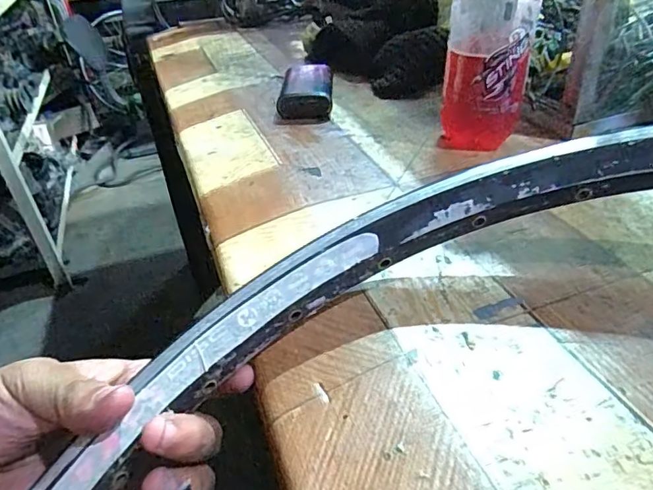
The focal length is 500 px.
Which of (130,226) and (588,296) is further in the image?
(130,226)

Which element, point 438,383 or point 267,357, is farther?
point 267,357

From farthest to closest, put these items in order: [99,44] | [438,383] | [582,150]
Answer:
1. [99,44]
2. [582,150]
3. [438,383]

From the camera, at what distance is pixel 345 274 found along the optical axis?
0.731 ft

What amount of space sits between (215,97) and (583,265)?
38.5cm

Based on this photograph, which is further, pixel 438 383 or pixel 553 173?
pixel 553 173

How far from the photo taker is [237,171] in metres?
0.370

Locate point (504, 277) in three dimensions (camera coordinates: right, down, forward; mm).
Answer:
(88, 16, 249)

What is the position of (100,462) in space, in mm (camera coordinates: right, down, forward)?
(-85, 82, 190)

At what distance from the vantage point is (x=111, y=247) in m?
1.978

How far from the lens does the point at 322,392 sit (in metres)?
0.204

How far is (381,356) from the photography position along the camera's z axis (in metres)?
0.212

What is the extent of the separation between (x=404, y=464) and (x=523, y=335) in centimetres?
8.0

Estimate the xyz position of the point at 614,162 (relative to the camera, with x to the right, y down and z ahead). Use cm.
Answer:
(12.3, -3.5, 21.6)

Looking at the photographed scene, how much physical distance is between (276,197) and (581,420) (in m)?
0.215

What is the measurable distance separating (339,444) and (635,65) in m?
0.366

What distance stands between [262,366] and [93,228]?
1.992m

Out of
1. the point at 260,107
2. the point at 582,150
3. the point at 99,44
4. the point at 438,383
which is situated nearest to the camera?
the point at 438,383

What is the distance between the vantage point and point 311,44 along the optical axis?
594mm

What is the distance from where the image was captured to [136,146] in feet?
8.119

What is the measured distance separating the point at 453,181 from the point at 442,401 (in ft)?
0.315

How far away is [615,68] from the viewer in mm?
380

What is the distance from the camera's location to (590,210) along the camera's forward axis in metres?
0.296
